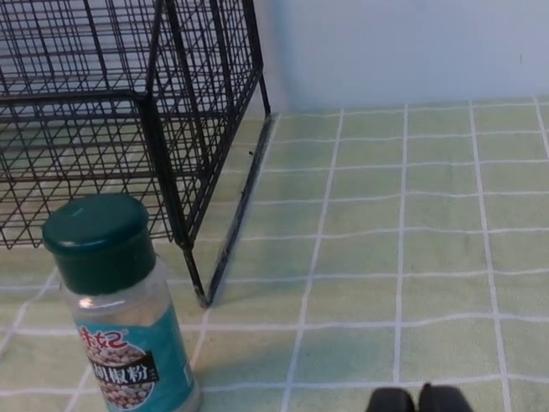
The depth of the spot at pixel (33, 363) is 38.8 cm.
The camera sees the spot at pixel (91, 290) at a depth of 29.2 cm.
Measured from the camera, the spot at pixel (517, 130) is 52.9 cm away.
